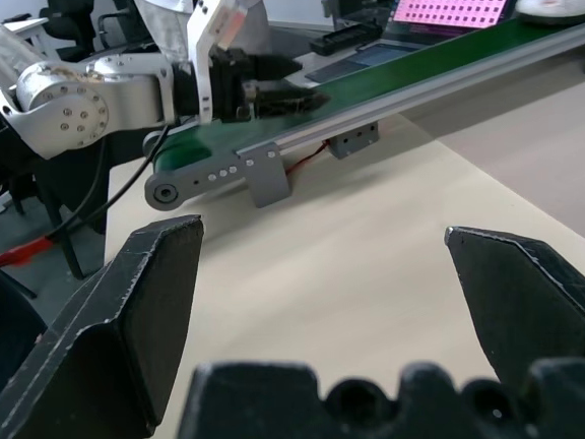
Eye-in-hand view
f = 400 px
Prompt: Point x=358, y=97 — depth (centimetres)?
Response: 41.2 centimetres

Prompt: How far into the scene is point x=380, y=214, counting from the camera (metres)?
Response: 0.367 metres

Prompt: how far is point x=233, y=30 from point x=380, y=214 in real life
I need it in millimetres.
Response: 202 millimetres

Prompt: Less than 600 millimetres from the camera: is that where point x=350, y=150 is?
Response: yes

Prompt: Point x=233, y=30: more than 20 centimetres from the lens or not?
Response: yes

